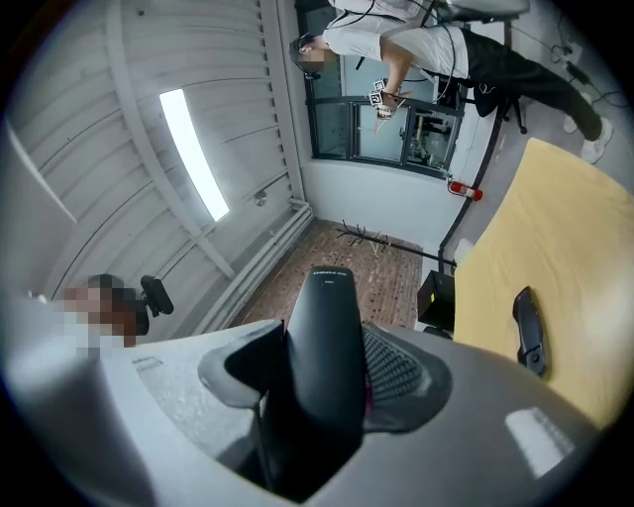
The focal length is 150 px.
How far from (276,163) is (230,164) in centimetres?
79.3

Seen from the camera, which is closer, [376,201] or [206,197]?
[206,197]

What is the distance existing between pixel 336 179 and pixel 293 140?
0.868m

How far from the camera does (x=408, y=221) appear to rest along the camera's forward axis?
2.059m

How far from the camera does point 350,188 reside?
2.143 meters

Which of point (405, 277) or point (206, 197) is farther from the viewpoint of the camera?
point (405, 277)

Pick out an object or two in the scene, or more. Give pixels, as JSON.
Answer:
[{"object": "handset", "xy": [326, 366]}]

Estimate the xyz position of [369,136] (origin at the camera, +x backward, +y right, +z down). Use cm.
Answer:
(-172.9, 67.2, -156.1)

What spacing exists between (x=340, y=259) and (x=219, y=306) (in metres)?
1.689

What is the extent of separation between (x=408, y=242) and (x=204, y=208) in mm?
2902

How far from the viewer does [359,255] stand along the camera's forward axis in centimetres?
222.6

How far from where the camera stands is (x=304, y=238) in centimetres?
256.6

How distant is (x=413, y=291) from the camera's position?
1757mm

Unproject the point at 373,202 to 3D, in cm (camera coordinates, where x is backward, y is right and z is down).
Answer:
(-212.4, 79.0, -69.3)

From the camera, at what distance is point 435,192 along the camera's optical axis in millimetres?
1568

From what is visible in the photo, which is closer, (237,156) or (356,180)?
(237,156)

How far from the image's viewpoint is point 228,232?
1.690 m

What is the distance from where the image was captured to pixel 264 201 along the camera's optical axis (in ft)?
5.212
